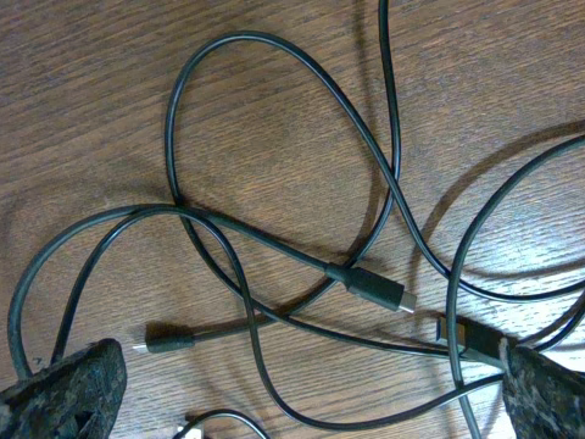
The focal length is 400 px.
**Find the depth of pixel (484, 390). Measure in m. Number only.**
0.19

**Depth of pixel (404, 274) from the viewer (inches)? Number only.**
7

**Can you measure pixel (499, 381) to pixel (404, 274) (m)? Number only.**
0.07

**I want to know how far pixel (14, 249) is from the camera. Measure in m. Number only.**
0.20

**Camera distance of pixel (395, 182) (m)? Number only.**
0.16

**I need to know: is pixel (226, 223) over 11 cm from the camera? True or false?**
True

